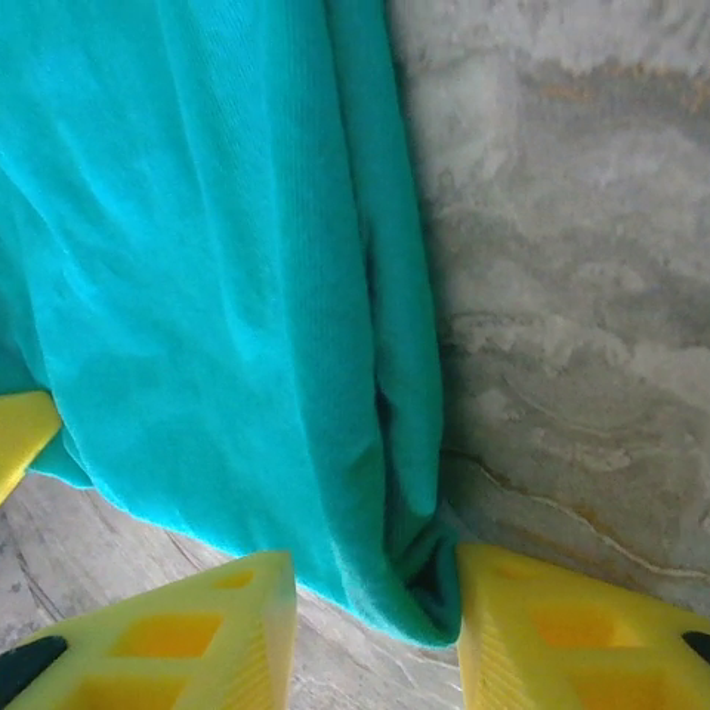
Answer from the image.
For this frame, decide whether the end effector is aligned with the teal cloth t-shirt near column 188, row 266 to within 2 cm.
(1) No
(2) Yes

(1)

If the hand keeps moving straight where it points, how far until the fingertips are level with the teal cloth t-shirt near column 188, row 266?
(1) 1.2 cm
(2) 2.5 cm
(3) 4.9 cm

(3)

